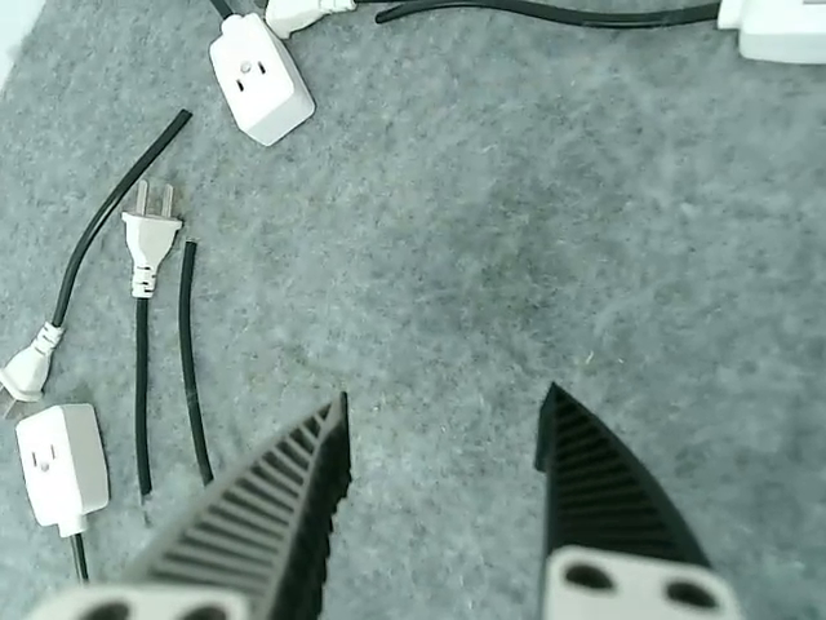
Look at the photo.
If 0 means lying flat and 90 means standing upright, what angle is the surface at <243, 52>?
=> 3 deg.
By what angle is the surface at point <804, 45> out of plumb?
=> 6 deg.
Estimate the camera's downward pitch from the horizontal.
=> 66 deg.
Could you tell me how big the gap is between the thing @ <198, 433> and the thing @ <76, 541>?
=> 7 cm.
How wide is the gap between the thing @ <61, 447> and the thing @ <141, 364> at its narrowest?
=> 2 cm.
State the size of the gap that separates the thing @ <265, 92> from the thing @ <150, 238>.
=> 4 cm.
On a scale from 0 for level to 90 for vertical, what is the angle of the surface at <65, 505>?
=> 16 deg.
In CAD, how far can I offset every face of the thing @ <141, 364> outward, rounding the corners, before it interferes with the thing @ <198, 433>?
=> 2 cm.
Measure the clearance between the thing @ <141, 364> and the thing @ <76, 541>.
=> 4 cm.
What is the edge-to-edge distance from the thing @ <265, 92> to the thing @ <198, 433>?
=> 6 cm.
